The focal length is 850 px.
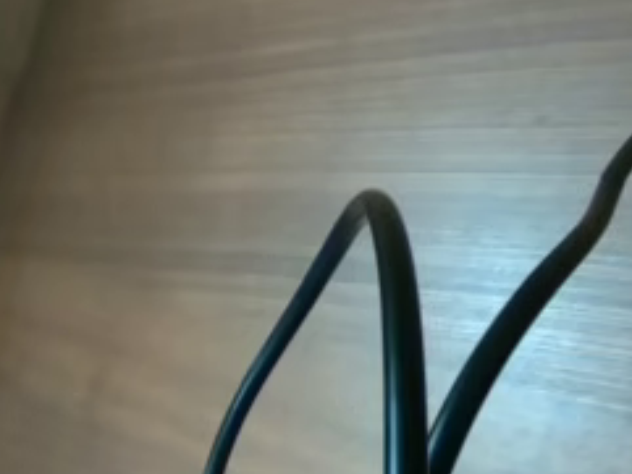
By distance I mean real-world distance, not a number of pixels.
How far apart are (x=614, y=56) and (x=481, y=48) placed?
0.084 meters

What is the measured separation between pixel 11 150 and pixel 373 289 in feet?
1.568

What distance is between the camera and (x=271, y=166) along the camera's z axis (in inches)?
22.75

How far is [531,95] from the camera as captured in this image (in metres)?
0.452

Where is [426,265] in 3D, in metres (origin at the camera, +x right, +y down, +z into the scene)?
(0.062, 0.016, 0.468)

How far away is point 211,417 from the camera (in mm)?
552

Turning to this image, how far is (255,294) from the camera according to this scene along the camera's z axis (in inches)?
21.81

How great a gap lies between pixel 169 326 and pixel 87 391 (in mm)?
95

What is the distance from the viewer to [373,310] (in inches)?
19.05

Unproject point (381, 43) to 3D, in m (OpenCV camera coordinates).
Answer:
(0.043, -0.121, 0.539)

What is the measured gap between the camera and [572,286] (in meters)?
0.405

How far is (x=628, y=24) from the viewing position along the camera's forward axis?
0.423m

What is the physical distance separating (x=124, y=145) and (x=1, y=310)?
0.192 meters

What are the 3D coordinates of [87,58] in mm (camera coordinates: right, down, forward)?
(-198, -156, 781)

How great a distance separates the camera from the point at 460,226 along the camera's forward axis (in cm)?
46.0

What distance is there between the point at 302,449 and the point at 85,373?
0.763 feet

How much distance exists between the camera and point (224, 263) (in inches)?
22.94
